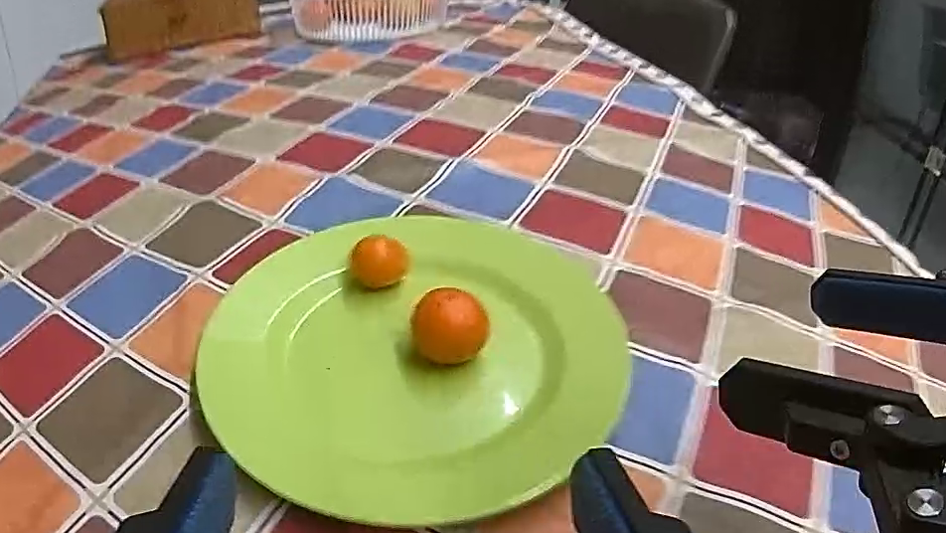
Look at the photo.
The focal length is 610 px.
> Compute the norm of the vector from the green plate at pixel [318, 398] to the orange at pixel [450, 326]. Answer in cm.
7.3 centimetres.
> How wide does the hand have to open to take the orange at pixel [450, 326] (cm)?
3.8 centimetres.
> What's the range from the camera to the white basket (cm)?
81.0 centimetres.
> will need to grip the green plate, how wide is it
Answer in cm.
21.2 centimetres.
